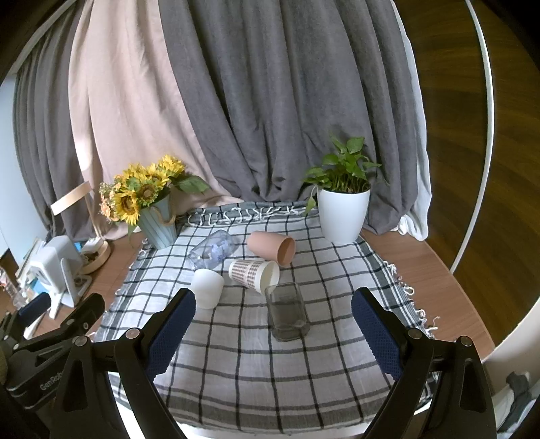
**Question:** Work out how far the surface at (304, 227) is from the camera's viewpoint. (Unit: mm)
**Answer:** About 619 millimeters.

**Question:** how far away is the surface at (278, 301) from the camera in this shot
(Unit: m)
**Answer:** The surface at (278, 301) sits about 0.400 meters away.

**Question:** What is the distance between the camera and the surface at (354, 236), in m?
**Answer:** Close to 0.526 meters.

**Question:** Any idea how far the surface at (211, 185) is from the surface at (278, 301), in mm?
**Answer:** approx 470 millimeters

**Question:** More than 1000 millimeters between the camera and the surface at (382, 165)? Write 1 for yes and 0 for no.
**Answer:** 0

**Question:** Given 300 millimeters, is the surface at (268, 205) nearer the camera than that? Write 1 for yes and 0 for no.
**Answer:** 0

